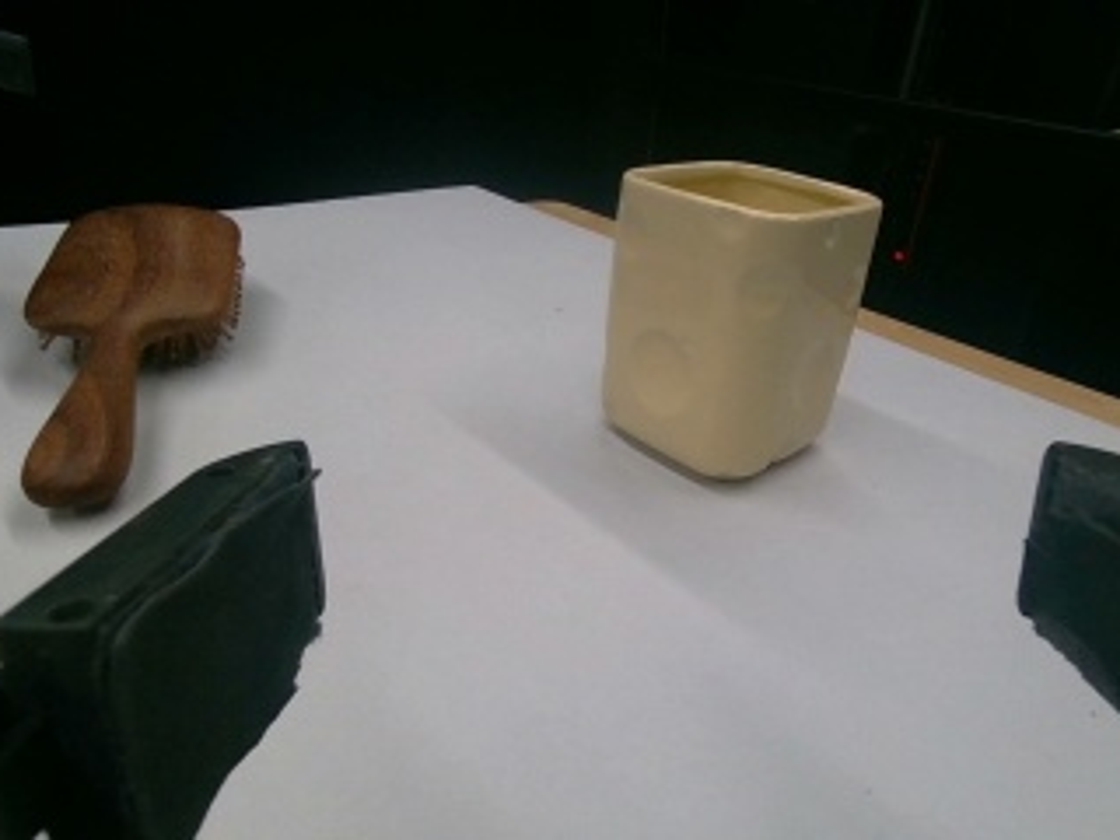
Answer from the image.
What is the distance between the camera and the hairbrush seen at column 134, row 292?
=> approx. 0.332 m
What is the distance between the camera and the brush handle?
=> approx. 0.248 m
What is the distance between the camera and the cup?
=> approx. 0.255 m
Tell me the width of the cup in the real world.
=> approx. 0.096 m
